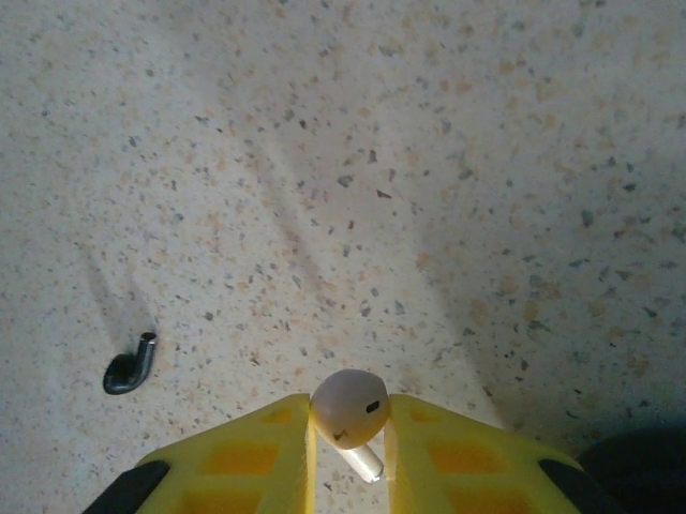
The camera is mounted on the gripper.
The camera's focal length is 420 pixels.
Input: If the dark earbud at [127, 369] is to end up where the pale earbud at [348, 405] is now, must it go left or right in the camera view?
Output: right
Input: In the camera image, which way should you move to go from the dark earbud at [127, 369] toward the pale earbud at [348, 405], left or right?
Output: right
